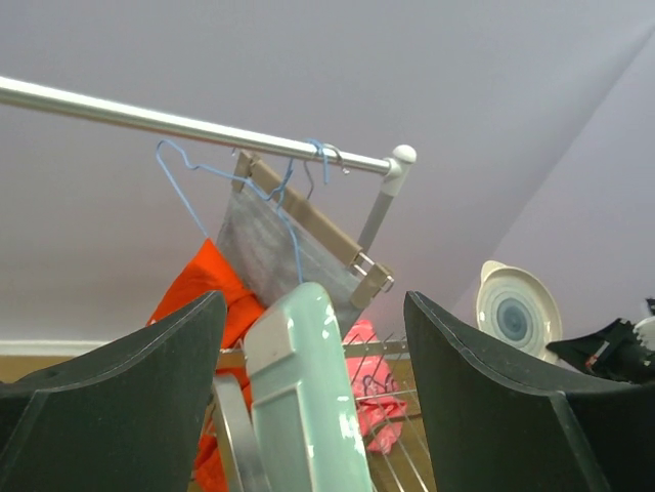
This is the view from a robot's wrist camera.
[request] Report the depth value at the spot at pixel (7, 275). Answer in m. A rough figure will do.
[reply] I'd say 0.64 metres.
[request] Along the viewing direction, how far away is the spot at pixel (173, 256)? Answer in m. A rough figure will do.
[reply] Estimated at 0.72 metres.
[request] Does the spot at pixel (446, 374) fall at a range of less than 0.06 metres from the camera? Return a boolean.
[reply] false
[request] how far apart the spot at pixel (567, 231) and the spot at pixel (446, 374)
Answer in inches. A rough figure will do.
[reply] Somewhere around 36 inches.
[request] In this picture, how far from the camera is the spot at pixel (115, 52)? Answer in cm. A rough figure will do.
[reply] That's 51 centimetres.
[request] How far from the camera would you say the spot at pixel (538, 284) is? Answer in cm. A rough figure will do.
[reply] Maybe 71 centimetres.
